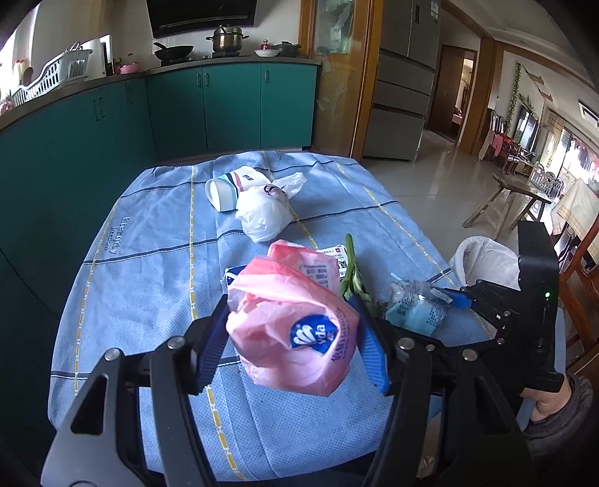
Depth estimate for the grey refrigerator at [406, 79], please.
137cm
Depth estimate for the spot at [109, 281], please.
23cm
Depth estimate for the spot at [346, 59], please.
106cm
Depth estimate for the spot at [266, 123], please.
160cm
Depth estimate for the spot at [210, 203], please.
36cm
